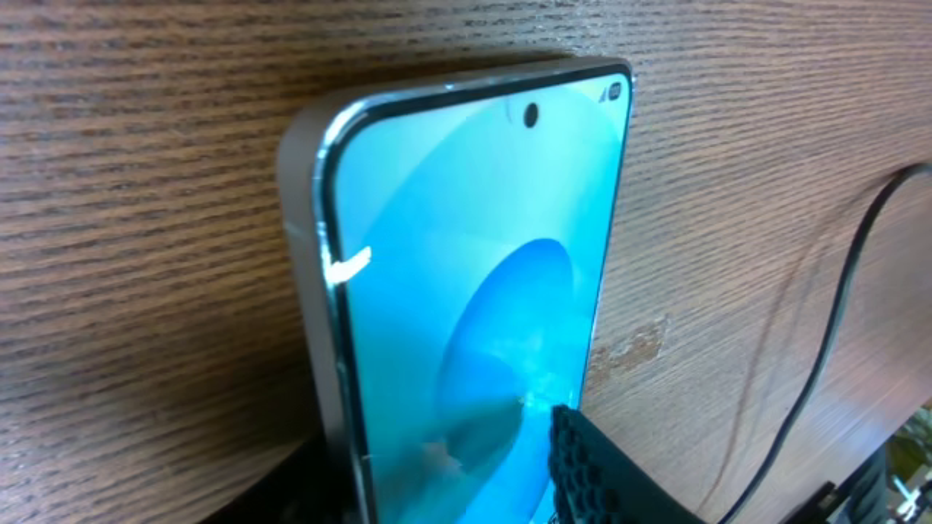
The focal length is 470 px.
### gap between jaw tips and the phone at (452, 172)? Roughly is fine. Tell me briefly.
Straight-line range from the fingertips to the phone: 6 cm.

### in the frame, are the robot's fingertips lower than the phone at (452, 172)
Yes.

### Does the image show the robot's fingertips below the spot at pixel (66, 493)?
No.

